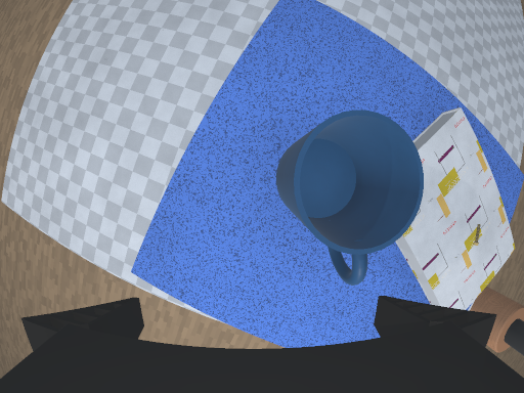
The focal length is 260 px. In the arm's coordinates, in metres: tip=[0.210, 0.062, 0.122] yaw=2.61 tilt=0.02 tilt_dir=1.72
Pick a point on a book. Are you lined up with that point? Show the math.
Book: at (455, 216)
Spot straight below the gripper: (256, 241)
Error right in the picture ≈ 0.197 m
Error up in the picture ≈ 0.023 m
Picture right, in the arm's axes = (cos(yaw), sin(yaw)) = (cos(2.61), sin(2.61)) = (-0.862, 0.507)
Picture up, in the arm's axes = (-sin(yaw), cos(yaw)) = (-0.507, -0.862)
Move = error right × picture right + error up × picture up = 0.197 × (-0.862, 0.507) + 0.023 × (-0.507, -0.862) = (-0.181, 0.080) m
Target = tip + move = (0.210, 0.062) + (-0.181, 0.080) = (0.029, 0.142) m
Length of the move = √((-0.181)² + 0.080²) = 0.198 m
Lined up (within 0.02 m)? 0.198 ≥ 0.02, so no
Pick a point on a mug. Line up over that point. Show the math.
Mug: at (353, 185)
Spot straight below the gripper: (256, 241)
Error right in the picture ≈ 0.090 m
Error up in the picture ≈ 0.050 m
Picture right, in the arm's axes = (cos(yaw), sin(yaw)) = (cos(2.61), sin(2.61)) = (-0.862, 0.507)
Picture up, in the arm's axes = (-sin(yaw), cos(yaw)) = (-0.507, -0.862)
Move = error right × picture right + error up × picture up = 0.090 × (-0.862, 0.507) + 0.050 × (-0.507, -0.862) = (-0.103, 0.003) m
Target = tip + move = (0.210, 0.062) + (-0.103, 0.003) = (0.107, 0.065) m
Length of the move = √((-0.103)² + 0.003²) = 0.103 m
Already lined up (within 0.02 m)? 0.103 ≥ 0.02, so no
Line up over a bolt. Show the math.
Bolt: at (477, 235)
Spot straight below the gripper: (256, 241)
Error right in the picture ≈ 0.233 m
Error up in the picture ≈ 0.001 m
Picture right, in the arm's axes = (cos(yaw), sin(yaw)) = (cos(2.61), sin(2.61)) = (-0.862, 0.507)
Picture up, in the arm's axes = (-sin(yaw), cos(yaw)) = (-0.507, -0.862)
Move = error right × picture right + error up × picture up = 0.233 × (-0.862, 0.507) + 0.001 × (-0.507, -0.862) = (-0.201, 0.117) m
Target = tip + move = (0.210, 0.062) + (-0.201, 0.117) = (0.009, 0.179) m
Length of the move = √((-0.201)² + 0.117²) = 0.233 m
Already lined up (within 0.02 m)? 0.233 ≥ 0.02, so no
